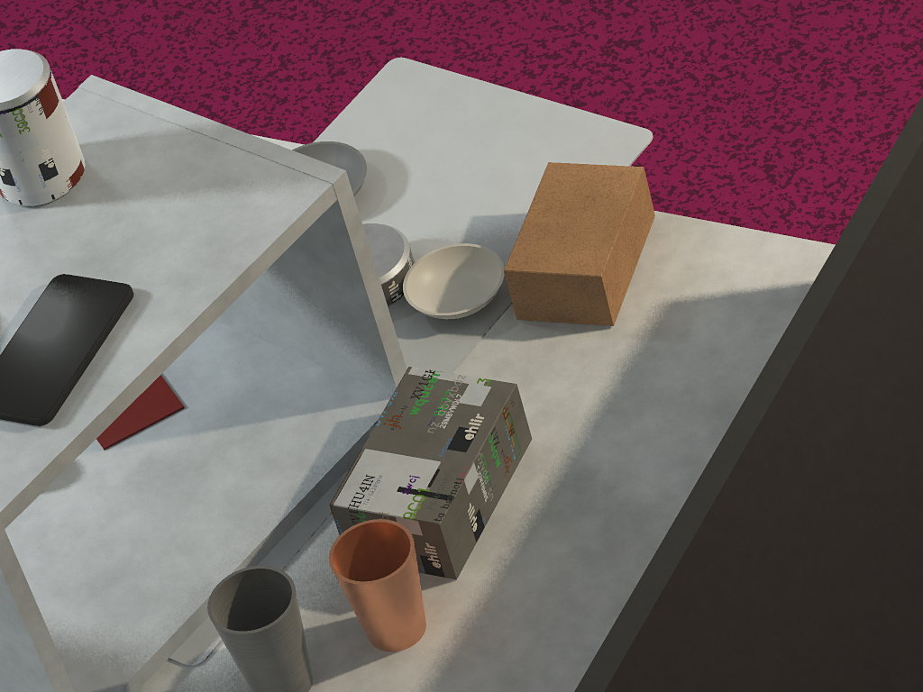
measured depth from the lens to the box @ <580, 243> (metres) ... 3.04
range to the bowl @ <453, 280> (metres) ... 3.12
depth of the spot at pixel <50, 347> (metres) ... 2.76
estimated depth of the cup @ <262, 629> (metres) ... 2.74
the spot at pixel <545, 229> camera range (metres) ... 3.06
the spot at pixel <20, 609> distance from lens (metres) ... 2.71
